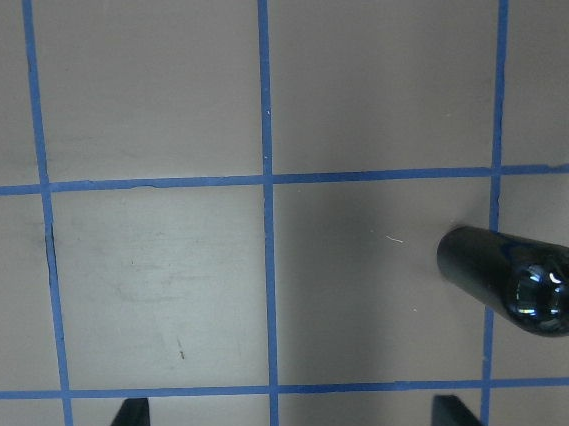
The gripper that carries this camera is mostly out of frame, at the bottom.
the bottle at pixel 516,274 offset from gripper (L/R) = right: 188 millimeters
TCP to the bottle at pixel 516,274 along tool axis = 191 millimeters
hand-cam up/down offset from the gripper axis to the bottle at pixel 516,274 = up: 12 millimeters
